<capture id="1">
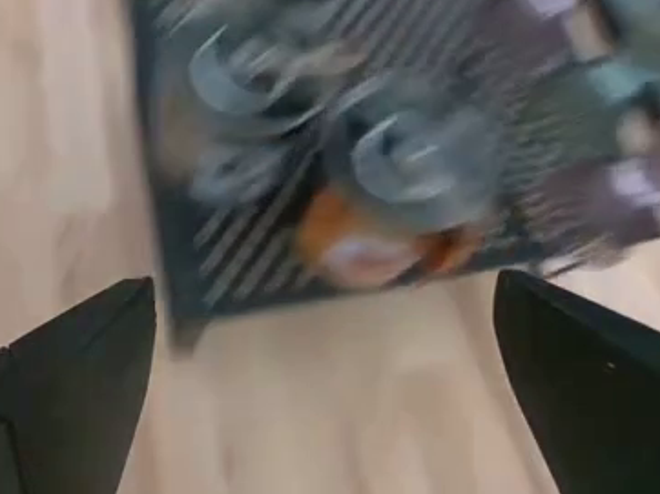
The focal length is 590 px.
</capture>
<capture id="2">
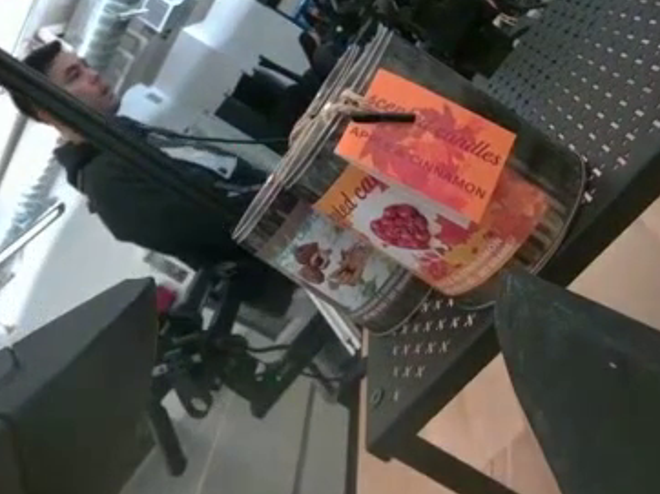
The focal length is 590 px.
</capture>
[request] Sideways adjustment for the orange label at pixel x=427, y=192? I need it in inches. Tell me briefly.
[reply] Probably 1.5 in to the right.
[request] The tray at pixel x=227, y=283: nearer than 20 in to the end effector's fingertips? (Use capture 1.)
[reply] yes
